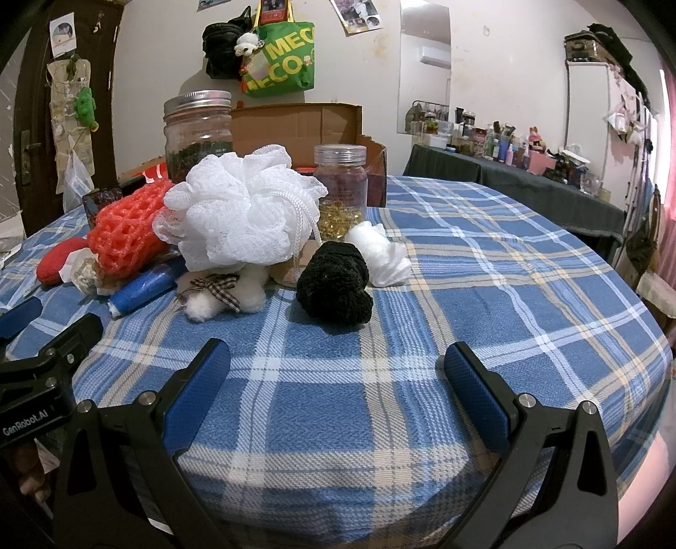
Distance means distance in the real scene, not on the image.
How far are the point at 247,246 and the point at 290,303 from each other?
43 millimetres

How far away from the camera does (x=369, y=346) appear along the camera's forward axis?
0.116m

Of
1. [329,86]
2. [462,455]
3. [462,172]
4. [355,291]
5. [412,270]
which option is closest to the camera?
[462,455]

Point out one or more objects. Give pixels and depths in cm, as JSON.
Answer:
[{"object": "small jar", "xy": [340, 190], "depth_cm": 19.1}, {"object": "box", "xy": [295, 123], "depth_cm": 45.9}, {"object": "black knit", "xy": [333, 283], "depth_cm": 11.6}]

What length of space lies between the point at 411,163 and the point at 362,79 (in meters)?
0.525

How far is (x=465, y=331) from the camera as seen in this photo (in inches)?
4.86

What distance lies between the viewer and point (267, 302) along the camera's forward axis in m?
0.143

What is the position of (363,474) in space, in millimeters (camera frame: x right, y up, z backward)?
(9, -63, -62)

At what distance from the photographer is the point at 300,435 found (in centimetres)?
7.5

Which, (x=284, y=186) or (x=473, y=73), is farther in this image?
(x=473, y=73)

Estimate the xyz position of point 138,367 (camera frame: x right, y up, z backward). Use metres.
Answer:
(-0.094, -0.047, -0.092)

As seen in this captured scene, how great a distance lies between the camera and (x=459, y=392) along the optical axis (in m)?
0.086

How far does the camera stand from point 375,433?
76 mm

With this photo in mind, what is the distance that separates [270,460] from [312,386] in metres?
0.036

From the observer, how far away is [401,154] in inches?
50.46

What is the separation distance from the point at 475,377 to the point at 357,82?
1406mm

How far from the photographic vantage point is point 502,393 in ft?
0.211

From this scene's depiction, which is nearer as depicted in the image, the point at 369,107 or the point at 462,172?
the point at 462,172
